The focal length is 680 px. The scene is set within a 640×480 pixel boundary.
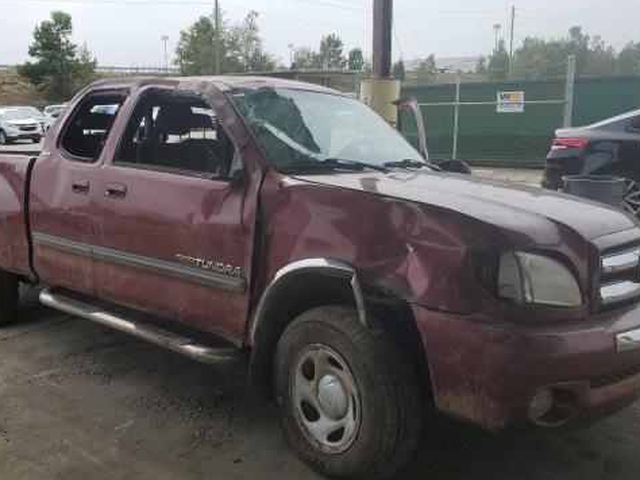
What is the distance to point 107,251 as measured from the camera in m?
3.94

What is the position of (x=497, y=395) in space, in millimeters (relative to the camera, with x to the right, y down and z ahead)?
(653, 576, 2530)

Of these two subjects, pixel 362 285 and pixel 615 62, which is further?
pixel 615 62

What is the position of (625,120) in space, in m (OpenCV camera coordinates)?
(3.80, -1.49, 8.65)

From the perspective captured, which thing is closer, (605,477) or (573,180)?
(605,477)

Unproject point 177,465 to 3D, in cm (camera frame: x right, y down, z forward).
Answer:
(-68, 108, 319)

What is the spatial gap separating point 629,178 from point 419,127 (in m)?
4.52

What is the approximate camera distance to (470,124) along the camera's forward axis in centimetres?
1492

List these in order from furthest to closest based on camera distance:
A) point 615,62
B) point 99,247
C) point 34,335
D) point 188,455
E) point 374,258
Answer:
point 615,62, point 34,335, point 99,247, point 188,455, point 374,258

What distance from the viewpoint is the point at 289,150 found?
11.2 ft

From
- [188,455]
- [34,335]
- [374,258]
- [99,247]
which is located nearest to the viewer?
[374,258]

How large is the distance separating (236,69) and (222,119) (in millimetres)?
49403

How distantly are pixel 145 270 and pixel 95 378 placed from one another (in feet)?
3.18

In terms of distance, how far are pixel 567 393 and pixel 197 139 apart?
7.49ft

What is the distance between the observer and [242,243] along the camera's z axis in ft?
10.6

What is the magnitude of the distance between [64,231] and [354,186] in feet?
7.03

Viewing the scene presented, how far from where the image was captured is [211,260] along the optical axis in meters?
3.38

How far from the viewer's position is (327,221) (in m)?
2.95

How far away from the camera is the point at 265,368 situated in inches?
129

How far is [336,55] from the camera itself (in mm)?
73834

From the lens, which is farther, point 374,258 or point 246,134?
point 246,134

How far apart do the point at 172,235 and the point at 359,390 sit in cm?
136

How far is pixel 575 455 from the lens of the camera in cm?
336
